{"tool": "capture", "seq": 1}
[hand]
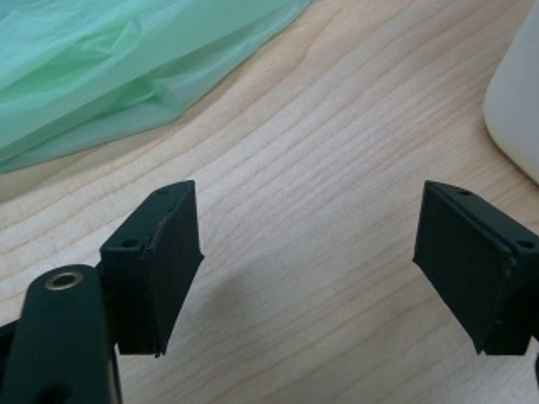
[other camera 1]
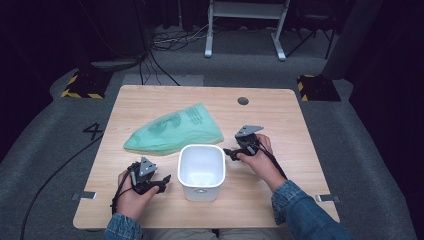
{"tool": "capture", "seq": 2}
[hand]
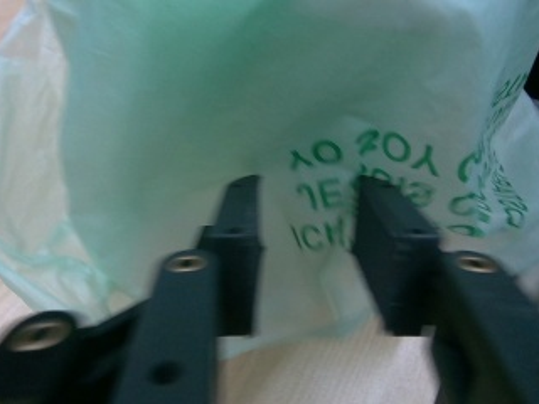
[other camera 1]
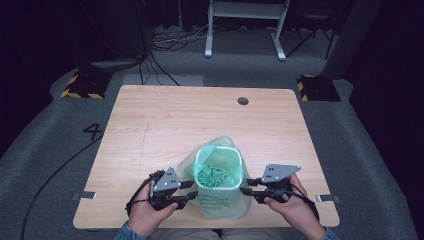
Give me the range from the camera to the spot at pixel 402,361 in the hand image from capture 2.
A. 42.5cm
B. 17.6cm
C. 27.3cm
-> B
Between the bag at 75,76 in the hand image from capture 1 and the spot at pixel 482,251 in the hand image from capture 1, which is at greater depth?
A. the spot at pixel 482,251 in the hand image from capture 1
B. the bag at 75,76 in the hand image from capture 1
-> B
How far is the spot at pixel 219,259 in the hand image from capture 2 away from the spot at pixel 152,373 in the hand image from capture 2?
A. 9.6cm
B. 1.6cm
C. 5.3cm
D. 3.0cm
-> D
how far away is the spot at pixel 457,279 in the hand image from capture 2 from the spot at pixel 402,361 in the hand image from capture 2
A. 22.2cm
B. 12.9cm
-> B
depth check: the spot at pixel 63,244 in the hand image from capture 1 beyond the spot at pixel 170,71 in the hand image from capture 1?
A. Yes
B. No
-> B
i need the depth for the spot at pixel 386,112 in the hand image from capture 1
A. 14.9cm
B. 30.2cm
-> A
